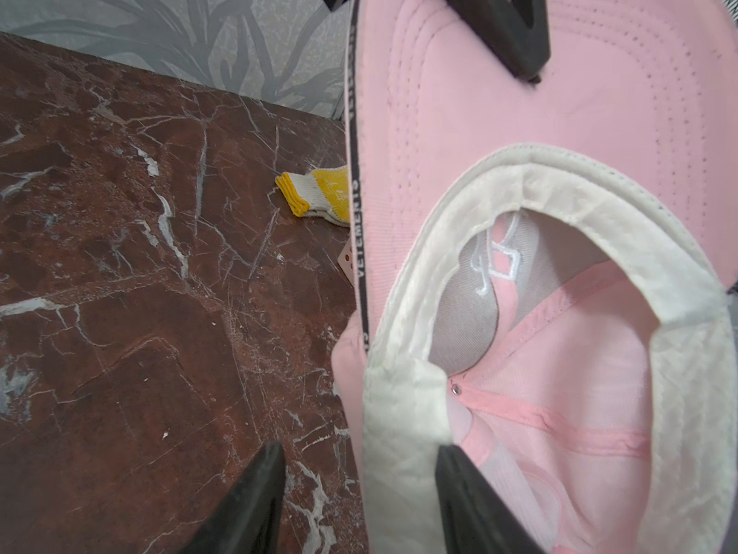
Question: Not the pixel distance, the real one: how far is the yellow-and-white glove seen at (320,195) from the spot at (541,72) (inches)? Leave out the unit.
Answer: 15.4

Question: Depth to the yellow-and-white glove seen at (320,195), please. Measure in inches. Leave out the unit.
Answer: 19.4

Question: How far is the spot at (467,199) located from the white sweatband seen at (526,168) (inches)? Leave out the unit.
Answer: 1.1

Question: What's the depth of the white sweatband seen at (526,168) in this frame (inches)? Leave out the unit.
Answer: 4.6

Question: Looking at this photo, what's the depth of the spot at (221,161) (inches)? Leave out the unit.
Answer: 17.6

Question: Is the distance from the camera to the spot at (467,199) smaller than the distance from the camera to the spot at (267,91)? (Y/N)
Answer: Y

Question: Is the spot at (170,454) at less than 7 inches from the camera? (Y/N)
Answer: N

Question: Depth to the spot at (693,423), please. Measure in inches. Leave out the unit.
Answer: 4.7

